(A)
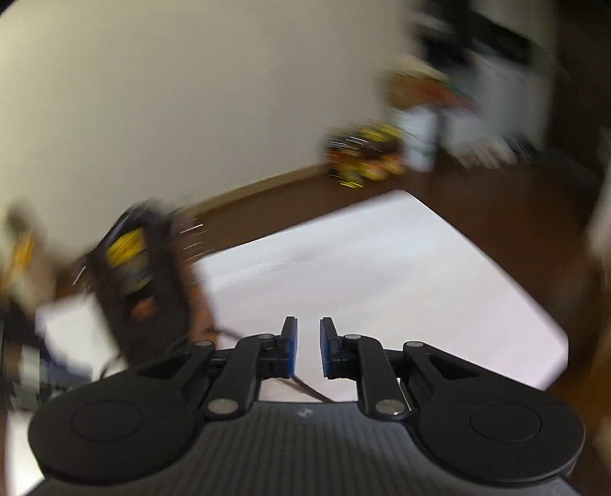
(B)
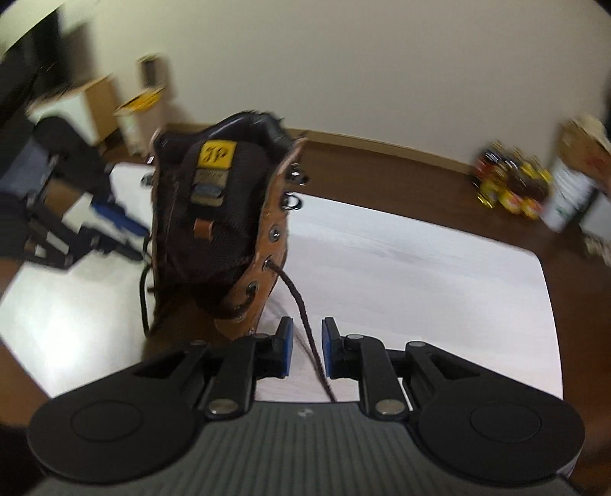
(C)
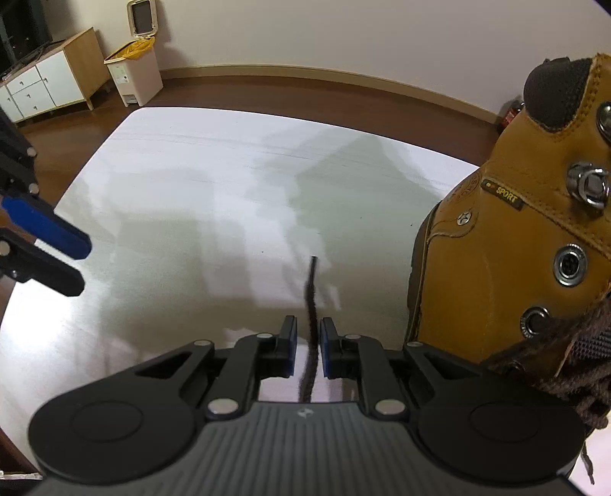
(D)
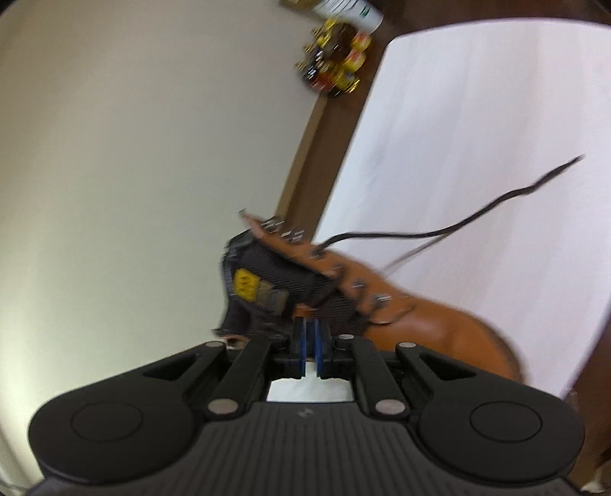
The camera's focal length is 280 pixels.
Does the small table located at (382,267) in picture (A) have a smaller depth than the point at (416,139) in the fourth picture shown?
no
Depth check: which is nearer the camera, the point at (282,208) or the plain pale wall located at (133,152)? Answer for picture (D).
plain pale wall located at (133,152)
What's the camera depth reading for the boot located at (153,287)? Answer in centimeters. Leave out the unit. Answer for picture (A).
19.0
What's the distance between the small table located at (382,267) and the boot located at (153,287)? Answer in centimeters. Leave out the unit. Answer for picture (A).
28.4
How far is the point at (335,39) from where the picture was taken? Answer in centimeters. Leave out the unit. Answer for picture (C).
130.7
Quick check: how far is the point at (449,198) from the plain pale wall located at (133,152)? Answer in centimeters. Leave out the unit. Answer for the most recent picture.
174.7
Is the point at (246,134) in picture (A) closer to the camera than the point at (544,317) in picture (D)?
no
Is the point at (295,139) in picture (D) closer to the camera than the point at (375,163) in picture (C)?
no
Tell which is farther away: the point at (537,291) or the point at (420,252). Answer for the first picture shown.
point at (537,291)
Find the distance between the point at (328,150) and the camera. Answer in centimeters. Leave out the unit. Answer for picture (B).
177.7
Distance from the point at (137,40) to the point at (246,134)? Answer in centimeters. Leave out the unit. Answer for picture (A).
96.4
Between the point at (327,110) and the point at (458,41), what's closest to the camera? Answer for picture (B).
point at (458,41)
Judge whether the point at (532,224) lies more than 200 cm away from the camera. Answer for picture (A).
no
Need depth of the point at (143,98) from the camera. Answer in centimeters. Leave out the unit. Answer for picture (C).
147.5
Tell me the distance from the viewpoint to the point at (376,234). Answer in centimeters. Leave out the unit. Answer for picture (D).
33.5
